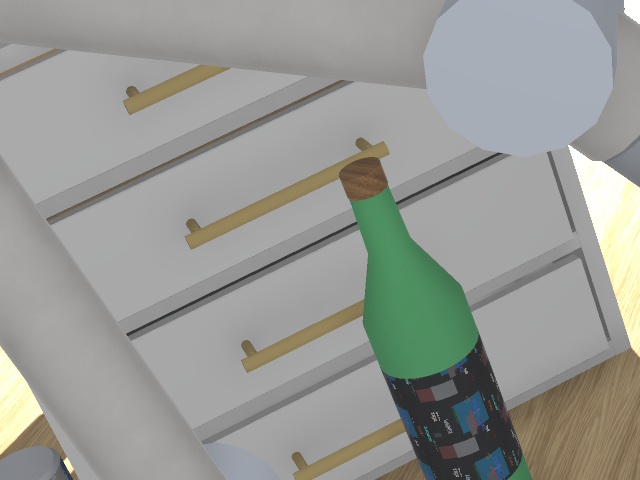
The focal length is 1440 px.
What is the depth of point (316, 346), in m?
1.117
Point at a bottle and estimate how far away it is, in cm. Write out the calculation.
Location: (429, 345)
Edges: (372, 346), (470, 310)
Apparent size = √((470 - 372)² + (346 - 310)²) = 104 px
Actual size ≈ 7.4 cm
Distance from the camera = focal length · actual size / apparent size = 1440 · 7.4 / 104 = 102.5 cm
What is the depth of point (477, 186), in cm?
111.3
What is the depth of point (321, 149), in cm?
106.3
